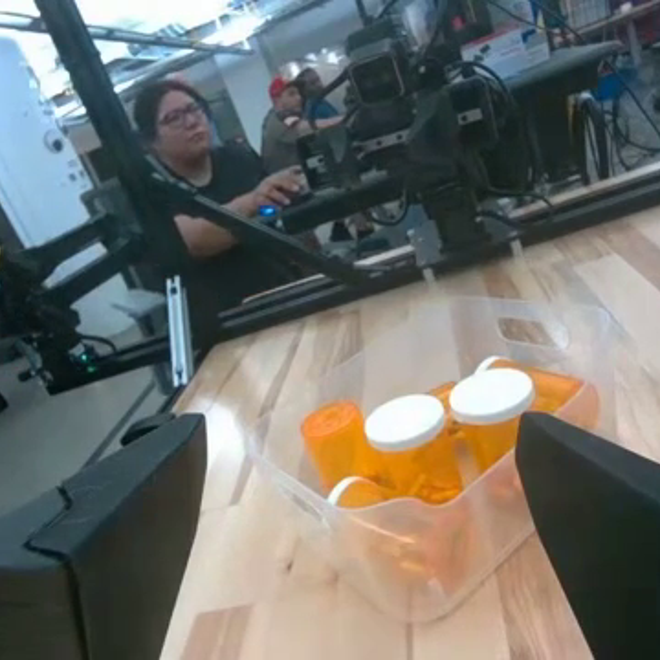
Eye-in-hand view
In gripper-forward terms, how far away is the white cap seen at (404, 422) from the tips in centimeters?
It's 18.7cm.
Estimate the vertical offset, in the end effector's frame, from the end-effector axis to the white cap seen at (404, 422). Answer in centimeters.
Move the gripper 10.0cm down.
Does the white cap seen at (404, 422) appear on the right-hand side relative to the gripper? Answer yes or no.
yes
